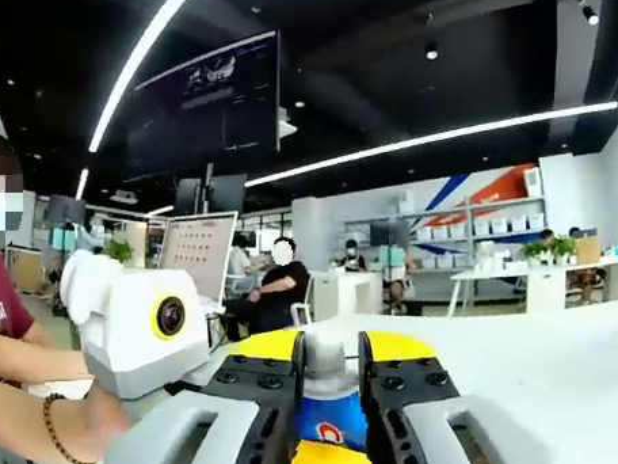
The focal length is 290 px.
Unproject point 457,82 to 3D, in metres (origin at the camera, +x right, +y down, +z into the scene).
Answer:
(1.715, -1.722, 2.678)

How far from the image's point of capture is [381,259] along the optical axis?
13.915ft

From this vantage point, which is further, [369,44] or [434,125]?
[434,125]

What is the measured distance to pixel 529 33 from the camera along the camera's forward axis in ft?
5.375

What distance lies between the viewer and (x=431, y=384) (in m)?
0.067

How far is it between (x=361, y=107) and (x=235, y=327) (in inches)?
117.75

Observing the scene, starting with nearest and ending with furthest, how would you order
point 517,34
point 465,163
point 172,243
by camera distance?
point 172,243 < point 517,34 < point 465,163

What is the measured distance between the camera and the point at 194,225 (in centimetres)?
78.7

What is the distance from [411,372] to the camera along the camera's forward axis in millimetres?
74

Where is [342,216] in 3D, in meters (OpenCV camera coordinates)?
(0.691, -0.324, 5.961)

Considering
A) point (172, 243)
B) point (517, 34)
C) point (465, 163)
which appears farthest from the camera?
point (465, 163)

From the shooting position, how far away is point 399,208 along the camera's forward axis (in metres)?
5.284

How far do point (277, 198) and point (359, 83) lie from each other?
367.4 centimetres

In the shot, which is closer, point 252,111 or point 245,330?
point 252,111

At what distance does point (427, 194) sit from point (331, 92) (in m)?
3.010

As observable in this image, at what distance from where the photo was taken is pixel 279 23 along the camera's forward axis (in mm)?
2128

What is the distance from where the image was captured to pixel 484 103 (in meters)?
3.009

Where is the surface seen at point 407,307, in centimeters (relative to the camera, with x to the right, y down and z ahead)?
(144.0, 115.3, 401.8)

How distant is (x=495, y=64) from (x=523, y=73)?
0.456m

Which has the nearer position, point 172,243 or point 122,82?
point 172,243

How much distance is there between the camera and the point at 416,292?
4.973 meters

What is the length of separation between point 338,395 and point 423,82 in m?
3.469

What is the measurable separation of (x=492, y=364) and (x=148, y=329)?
61.0 centimetres
